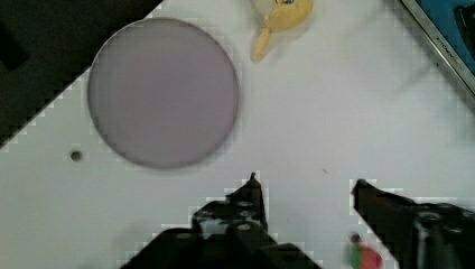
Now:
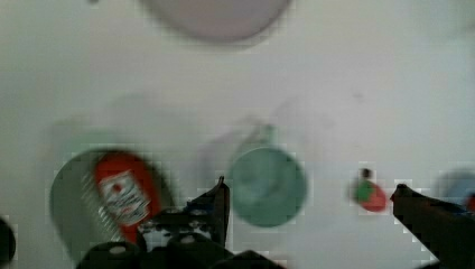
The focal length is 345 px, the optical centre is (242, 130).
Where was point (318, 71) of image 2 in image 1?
out of view
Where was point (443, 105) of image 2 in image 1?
out of view
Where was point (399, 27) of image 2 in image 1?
out of view
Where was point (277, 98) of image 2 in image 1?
out of view
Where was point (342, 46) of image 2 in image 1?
out of view
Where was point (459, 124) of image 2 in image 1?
out of view
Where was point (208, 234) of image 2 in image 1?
on the gripper
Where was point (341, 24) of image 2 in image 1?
out of view
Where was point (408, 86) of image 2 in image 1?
out of view
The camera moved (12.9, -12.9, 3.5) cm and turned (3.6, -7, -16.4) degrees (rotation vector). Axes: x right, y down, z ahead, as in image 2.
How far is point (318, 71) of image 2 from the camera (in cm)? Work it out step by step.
Match in image 1: out of view, so can't triangulate
Estimated depth ≈ 53.5 cm
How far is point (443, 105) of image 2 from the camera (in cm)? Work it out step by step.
Match in image 1: out of view, so can't triangulate
Estimated depth ≈ 52.5 cm
